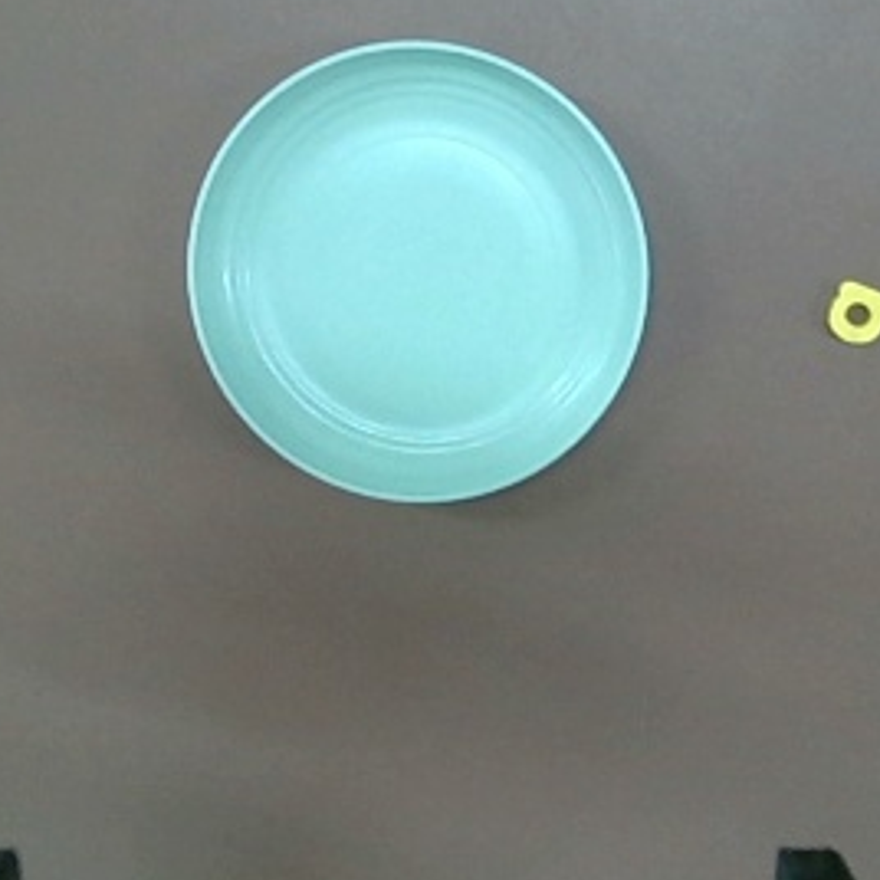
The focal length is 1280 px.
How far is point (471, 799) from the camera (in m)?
0.618
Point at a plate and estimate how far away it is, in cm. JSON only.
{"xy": [418, 241], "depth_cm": 55.8}
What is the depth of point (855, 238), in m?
0.553
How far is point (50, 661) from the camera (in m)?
0.616
